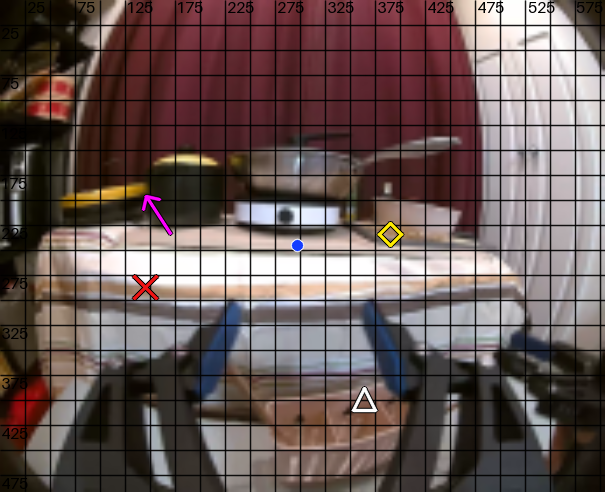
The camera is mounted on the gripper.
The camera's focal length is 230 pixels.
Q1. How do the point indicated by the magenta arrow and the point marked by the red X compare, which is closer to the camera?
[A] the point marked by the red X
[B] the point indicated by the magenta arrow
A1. A

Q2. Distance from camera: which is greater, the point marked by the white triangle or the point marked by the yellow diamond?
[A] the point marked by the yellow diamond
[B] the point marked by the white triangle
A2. A

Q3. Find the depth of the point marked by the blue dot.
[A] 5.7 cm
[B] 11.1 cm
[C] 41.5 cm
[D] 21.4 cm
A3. C

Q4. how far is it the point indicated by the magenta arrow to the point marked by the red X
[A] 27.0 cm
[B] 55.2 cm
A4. A

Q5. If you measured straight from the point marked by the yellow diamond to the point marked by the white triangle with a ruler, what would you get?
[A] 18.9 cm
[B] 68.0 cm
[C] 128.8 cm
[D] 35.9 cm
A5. D

